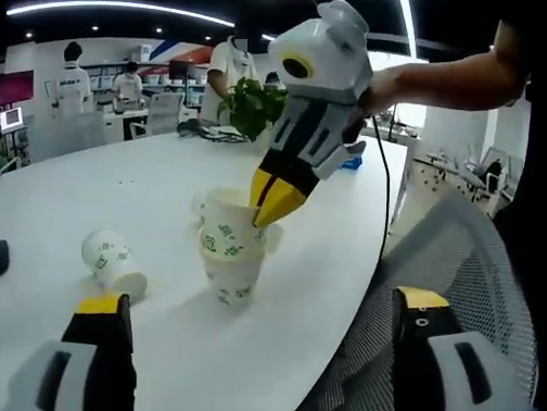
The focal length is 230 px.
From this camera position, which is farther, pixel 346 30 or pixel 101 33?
pixel 101 33

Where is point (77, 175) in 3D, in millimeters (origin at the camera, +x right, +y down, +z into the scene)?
(-630, -83, 536)

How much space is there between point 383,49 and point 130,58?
6.281 m

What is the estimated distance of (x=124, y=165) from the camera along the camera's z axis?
2.130ft

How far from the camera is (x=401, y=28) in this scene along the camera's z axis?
3.165m

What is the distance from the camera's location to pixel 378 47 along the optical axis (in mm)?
4315

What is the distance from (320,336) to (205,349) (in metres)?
0.126

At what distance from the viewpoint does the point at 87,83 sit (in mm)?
1489

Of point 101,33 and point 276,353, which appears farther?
point 101,33

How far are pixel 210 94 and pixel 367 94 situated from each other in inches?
58.32

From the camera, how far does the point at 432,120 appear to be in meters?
4.164

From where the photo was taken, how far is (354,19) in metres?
0.118

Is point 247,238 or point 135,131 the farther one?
point 135,131

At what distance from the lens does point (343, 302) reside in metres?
0.277

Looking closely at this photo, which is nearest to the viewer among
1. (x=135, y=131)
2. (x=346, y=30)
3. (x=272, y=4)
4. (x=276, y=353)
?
(x=346, y=30)

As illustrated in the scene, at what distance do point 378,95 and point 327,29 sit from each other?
0.095 m

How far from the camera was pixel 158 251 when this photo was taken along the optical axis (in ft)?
1.063

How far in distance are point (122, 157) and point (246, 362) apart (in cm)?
85.9

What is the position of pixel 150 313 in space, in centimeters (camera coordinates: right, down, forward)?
(-14.2, 13.1, 22.2)

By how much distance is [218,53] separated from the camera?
1.292 m

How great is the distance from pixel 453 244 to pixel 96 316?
34.9 centimetres

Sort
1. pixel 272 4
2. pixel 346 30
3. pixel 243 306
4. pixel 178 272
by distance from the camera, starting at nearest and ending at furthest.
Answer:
pixel 346 30
pixel 243 306
pixel 178 272
pixel 272 4

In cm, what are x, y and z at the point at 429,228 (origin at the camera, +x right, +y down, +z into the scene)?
(23.8, 4.0, 29.1)
